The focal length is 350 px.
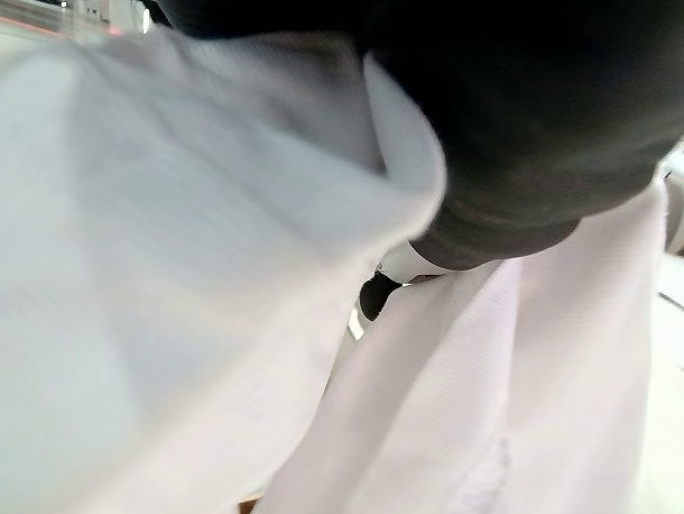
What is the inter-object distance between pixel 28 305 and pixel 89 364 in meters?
0.015

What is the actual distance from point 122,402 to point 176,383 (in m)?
0.010

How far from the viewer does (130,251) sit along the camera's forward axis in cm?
6.7

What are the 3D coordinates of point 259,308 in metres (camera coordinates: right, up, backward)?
(-0.015, -0.009, -0.064)

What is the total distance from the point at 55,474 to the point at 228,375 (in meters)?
0.036

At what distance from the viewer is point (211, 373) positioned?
0.212 feet

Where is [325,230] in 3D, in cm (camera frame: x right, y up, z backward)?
(-0.3, 0.5, -6.5)

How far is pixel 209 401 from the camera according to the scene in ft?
0.215

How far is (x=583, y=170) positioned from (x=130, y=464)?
96 millimetres

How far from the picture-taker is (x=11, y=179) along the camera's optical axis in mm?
68

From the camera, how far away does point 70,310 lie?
2.62 inches

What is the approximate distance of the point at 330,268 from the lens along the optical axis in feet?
0.214

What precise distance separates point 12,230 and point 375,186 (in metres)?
0.070

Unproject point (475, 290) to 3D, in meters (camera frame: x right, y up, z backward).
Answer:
(0.032, -0.008, -0.084)

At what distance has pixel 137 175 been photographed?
6.6 centimetres

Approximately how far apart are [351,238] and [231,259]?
2.2cm

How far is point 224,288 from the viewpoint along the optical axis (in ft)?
0.211

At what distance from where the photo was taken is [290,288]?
65 mm
